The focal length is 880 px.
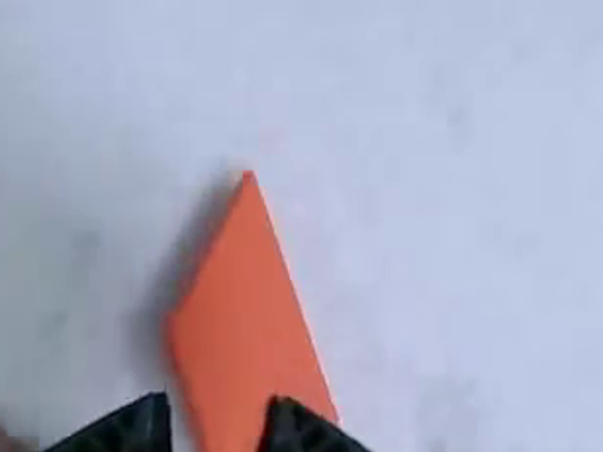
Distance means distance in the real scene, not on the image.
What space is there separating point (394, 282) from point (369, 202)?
1.7cm

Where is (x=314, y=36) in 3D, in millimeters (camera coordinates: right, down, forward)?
(2, -38, 182)

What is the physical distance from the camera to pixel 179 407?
0.161m

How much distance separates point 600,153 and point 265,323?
0.079 metres

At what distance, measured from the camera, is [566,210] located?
185mm

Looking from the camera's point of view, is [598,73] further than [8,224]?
Yes

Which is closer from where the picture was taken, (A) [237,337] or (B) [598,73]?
(A) [237,337]

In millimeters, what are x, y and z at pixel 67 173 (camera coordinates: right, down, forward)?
(-45, -10, 166)

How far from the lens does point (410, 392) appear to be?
0.171 meters

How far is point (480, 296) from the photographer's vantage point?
0.583ft

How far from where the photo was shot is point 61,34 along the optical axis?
0.563 ft

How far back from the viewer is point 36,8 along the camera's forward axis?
6.75 inches

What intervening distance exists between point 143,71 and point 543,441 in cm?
10.6

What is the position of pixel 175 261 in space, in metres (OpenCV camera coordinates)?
(-0.024, 0.007, 0.167)

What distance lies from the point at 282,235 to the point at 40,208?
0.047m

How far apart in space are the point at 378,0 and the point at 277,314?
0.069 metres

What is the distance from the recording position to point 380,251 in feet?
0.576

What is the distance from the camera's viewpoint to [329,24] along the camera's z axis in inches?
7.22

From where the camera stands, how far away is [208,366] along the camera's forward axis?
157 millimetres

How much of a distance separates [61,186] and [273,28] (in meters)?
0.053

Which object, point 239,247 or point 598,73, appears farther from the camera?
point 598,73
